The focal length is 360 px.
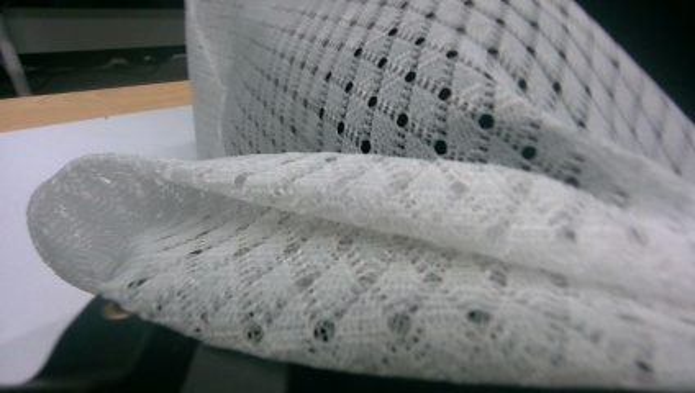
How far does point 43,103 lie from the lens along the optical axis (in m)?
0.320

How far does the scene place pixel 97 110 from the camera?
1.073ft

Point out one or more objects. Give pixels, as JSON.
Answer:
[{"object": "mesh bag", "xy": [369, 238]}]
